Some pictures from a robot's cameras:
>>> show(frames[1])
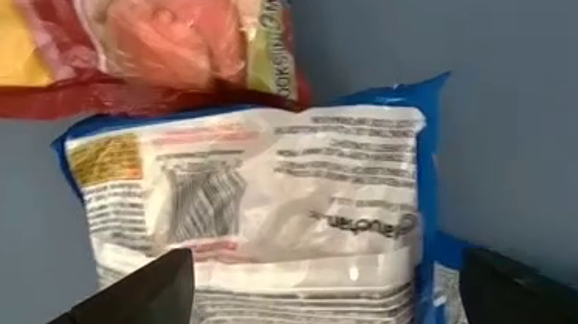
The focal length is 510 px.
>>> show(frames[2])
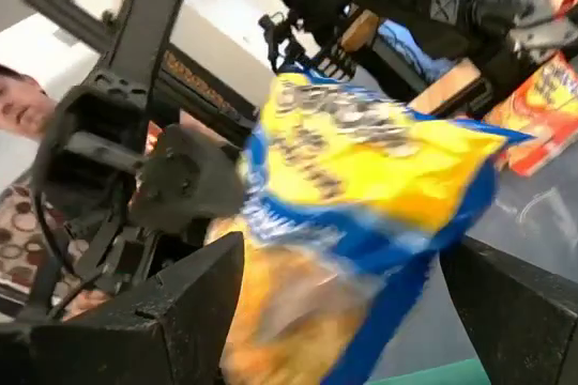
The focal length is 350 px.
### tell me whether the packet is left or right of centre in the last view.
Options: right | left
right

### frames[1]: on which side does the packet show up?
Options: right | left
left

